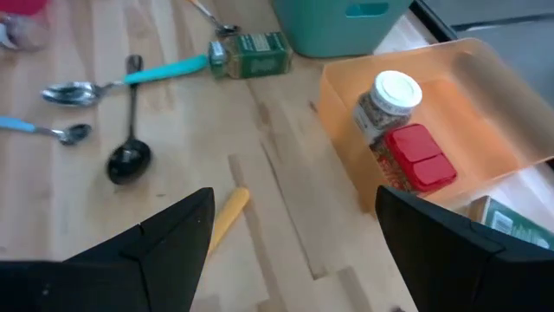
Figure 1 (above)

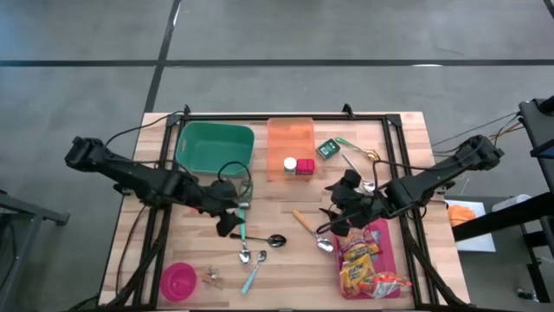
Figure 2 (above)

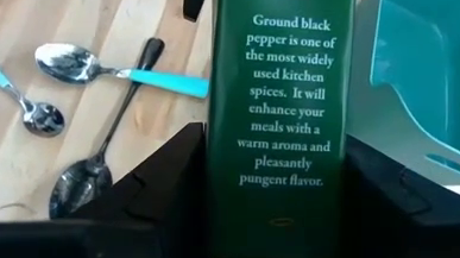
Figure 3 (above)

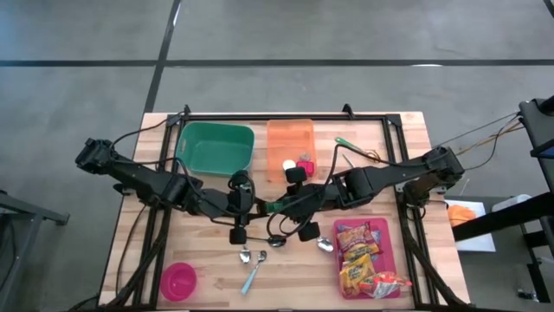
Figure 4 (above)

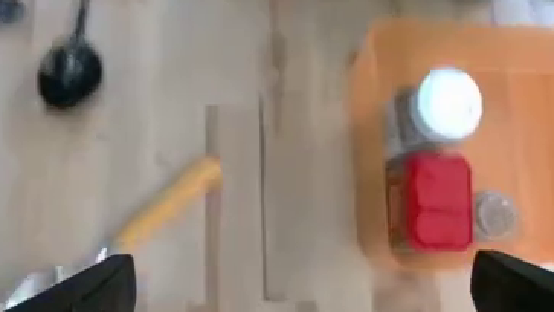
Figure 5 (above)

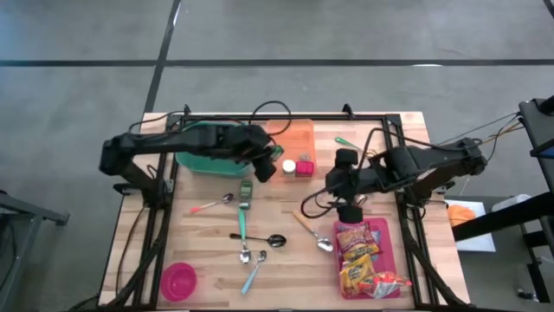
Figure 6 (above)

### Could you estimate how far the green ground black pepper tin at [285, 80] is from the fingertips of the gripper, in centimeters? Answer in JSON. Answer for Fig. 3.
{"result_cm": 3.8}

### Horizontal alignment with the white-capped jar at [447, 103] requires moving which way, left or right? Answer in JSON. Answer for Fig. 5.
{"result": "right"}

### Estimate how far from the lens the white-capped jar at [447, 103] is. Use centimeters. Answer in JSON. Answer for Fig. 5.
{"result_cm": 31.3}

